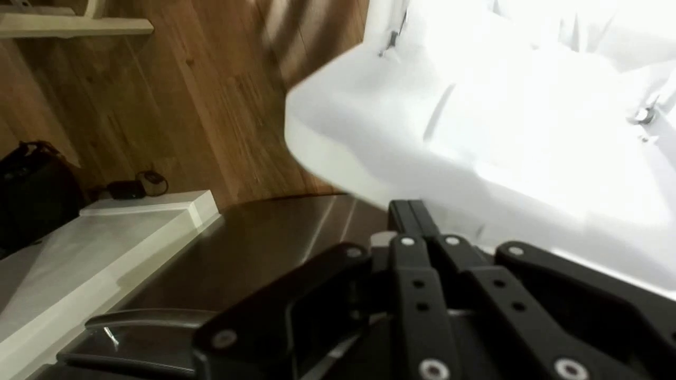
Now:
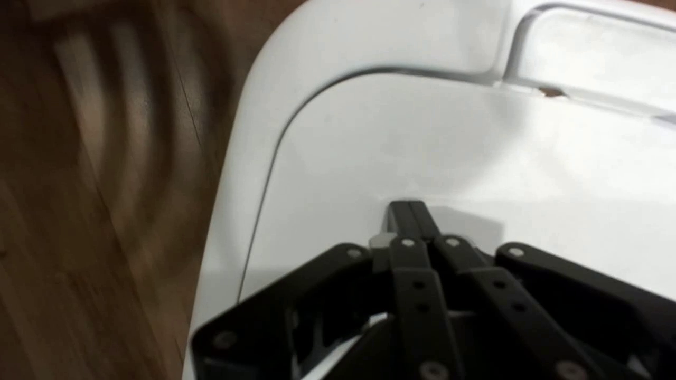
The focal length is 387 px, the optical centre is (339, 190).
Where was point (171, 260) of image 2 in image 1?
[312, 62]
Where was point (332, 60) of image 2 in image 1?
out of view
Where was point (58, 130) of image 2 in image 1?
out of view
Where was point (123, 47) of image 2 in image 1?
out of view
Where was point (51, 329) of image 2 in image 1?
[226, 124]
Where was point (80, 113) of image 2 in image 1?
out of view
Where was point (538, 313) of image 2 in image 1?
on the gripper
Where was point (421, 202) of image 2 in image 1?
moved
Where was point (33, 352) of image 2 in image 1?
[214, 142]
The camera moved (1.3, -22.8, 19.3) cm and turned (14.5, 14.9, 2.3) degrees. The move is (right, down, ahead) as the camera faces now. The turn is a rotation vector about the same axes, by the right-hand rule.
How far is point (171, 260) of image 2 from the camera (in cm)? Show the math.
In image 1: (312, 62)
Lens distortion: small
With the camera's turn undone = (312, 62) rotated by (-14.5, -14.9, -2.3) degrees = (207, 164)
Shift in y = 164 - 260 = -96 px
Pixels from centre = 164 - 190 = -26 px
Depth = (focal length * move down - pixels from centre * move ahead) / shift = (387 * (-22.8) - (-26) * 19.3) / (-96) = (-8823.6 - (-501.8)) / (-96) = -8321.8 / (-96) = 86.7 cm
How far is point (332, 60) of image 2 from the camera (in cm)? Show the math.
In image 1: out of view, so can't triangulate
Estimated depth ~ 15.3 cm
